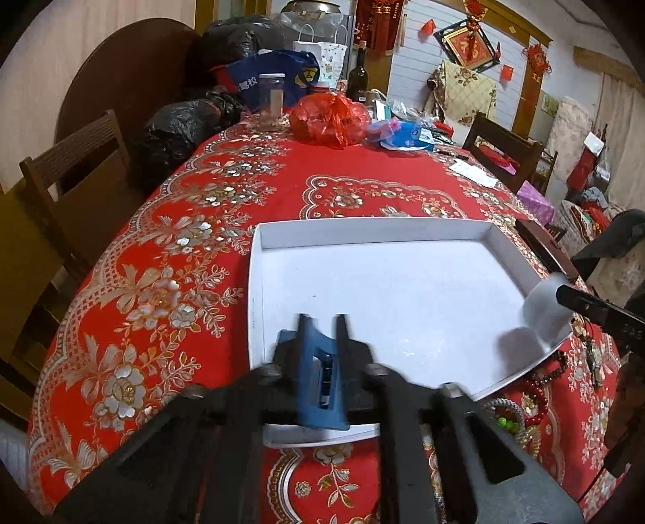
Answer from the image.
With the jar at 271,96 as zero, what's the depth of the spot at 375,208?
approx. -0.232 m

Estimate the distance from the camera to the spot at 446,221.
approx. 0.294 m

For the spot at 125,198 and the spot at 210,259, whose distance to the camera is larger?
the spot at 125,198

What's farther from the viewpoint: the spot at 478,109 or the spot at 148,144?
the spot at 478,109

